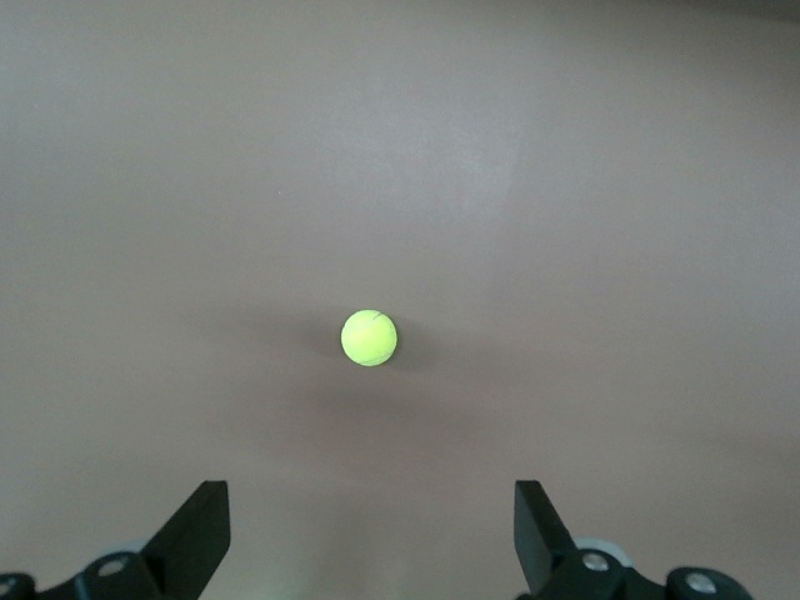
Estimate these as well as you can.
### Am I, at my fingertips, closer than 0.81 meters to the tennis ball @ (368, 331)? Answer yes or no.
Yes

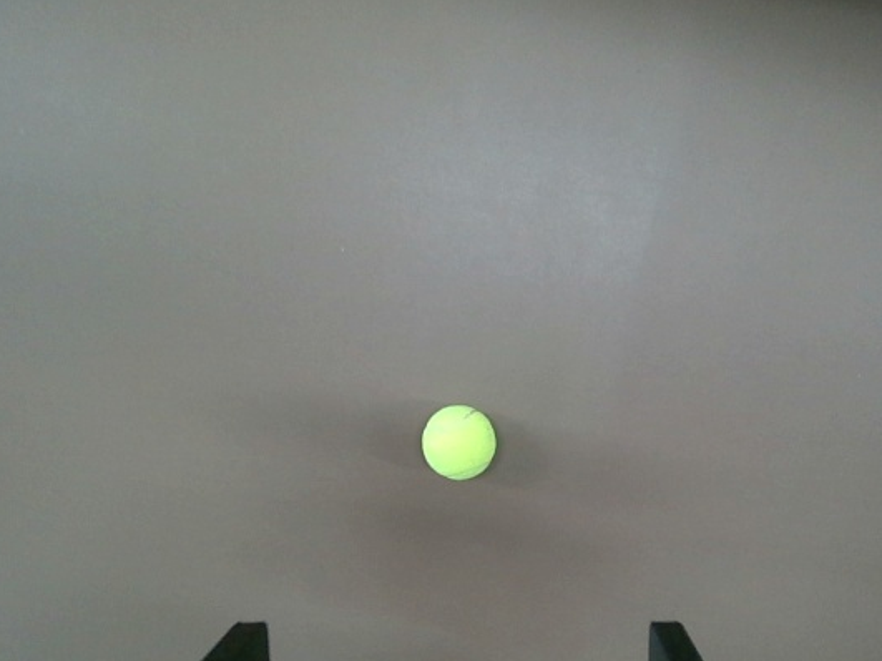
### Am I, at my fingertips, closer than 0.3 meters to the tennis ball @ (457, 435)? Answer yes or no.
No

